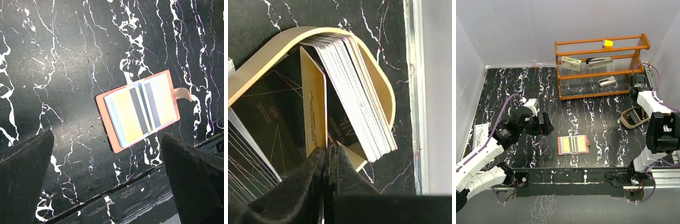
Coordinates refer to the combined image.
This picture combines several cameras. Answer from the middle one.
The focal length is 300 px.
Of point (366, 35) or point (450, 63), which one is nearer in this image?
point (366, 35)

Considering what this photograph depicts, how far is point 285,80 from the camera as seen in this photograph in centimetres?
19.8

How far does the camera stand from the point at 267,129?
196 millimetres

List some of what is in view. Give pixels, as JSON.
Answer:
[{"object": "tan card", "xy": [313, 94]}]

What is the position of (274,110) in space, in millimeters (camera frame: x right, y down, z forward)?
(-42, -1, 196)

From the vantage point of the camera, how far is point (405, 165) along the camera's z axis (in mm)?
305

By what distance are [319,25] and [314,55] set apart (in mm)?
60

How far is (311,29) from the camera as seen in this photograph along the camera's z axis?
0.175 m

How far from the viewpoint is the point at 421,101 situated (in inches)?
11.80

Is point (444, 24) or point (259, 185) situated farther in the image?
point (444, 24)

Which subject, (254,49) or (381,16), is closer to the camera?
(254,49)

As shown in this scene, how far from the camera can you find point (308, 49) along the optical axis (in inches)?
6.72

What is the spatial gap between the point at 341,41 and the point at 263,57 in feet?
0.150

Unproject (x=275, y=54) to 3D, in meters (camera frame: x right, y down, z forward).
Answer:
(-0.035, -0.031, 0.167)

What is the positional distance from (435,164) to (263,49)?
0.257 meters

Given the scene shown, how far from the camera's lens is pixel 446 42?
282 mm

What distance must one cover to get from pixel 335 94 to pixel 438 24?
0.161 metres

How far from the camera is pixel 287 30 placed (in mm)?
195
